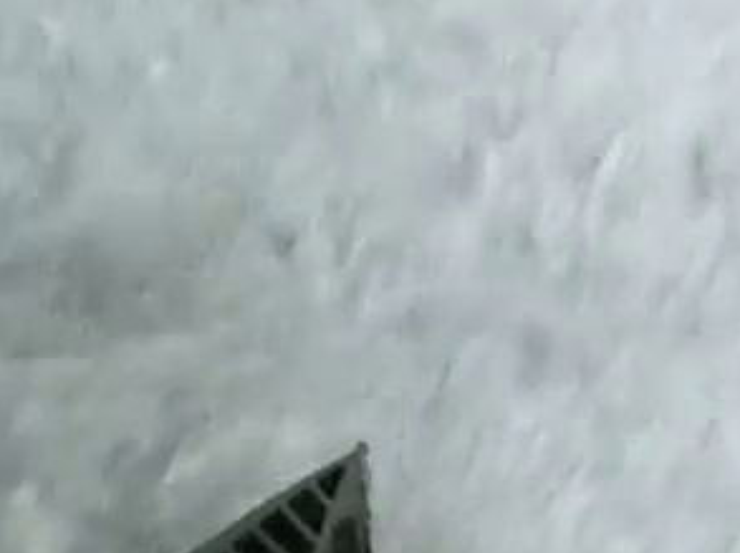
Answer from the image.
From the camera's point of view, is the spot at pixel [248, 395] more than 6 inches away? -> Yes.
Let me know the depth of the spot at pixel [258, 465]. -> It's 8.1 inches away.
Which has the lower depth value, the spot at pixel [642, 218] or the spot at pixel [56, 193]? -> The spot at pixel [56, 193] is in front.
